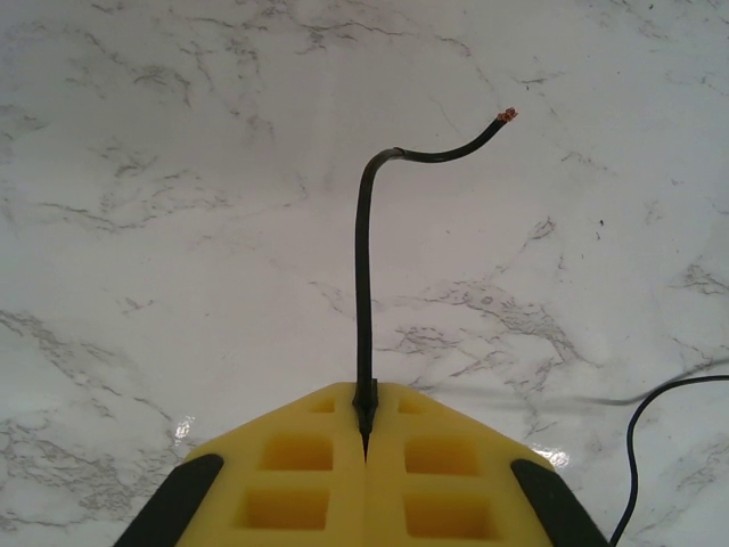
What's the camera's distance to the point at x=220, y=463?
[A] 193 mm [B] 338 mm [C] 111 mm [D] 63 mm
D
Please compute the straight-line distance between the point at x=216, y=484 and the point at x=657, y=343.
[A] 244 mm [B] 378 mm
A
Between the point at x=670, y=431 and the point at x=434, y=476, what's the distance?
[A] 123 mm [B] 241 mm
B
Looking at this photo, is the point at x=434, y=476 or the point at x=670, y=431 farther from where the picture was taken?
[A] the point at x=670, y=431 [B] the point at x=434, y=476
A
Of the point at x=657, y=343 and the point at x=216, y=484, which has the smaller depth?
[A] the point at x=657, y=343 [B] the point at x=216, y=484
B
From the camera, how far is the point at x=434, y=382?
[A] 221 mm [B] 102 mm
A
Report the point-to-point distance between the point at x=592, y=105 and the point at x=220, y=463.
[A] 135 mm [B] 386 mm [C] 653 mm [D] 228 mm
D
Tell me how far into the scene the point at x=592, y=105 sits, measured from the camera.
[A] 133 mm [B] 82 mm [C] 51 mm [D] 214 mm
D
